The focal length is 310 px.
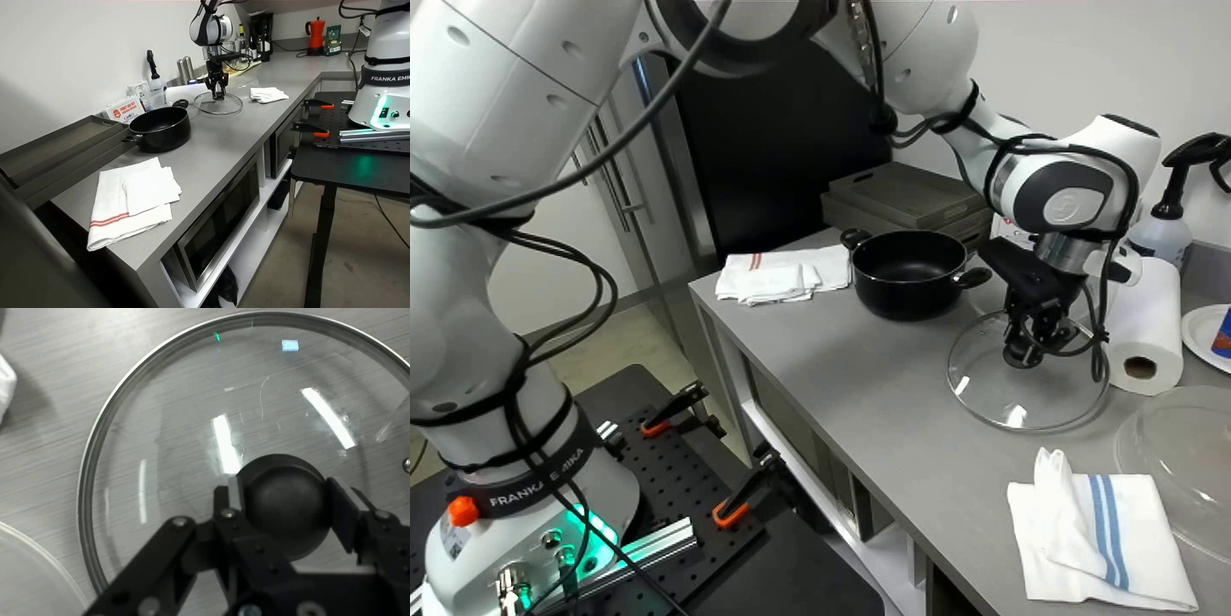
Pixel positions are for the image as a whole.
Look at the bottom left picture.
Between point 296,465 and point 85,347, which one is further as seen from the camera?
point 85,347

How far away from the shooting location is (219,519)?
0.124m

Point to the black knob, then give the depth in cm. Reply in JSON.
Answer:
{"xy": [285, 509], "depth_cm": 14.4}

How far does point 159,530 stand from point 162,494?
0.387ft

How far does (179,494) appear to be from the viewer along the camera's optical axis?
0.768ft

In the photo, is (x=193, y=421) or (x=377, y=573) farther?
(x=193, y=421)

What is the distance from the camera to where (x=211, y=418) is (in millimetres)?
225

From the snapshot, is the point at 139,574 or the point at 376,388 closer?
the point at 139,574

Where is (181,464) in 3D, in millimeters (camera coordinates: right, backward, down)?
(-17, -231, 2)

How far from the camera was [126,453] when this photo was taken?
226 mm

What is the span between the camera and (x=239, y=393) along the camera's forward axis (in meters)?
0.222

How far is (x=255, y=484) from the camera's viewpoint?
14.7 centimetres

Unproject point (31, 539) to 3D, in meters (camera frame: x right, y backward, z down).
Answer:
(-0.126, -0.237, 0.057)

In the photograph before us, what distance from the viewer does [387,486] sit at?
241 mm

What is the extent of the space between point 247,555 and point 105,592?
1.64 inches

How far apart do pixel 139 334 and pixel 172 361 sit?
1.19 inches

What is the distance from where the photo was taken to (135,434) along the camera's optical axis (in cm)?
22.4

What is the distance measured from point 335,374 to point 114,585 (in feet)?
0.665
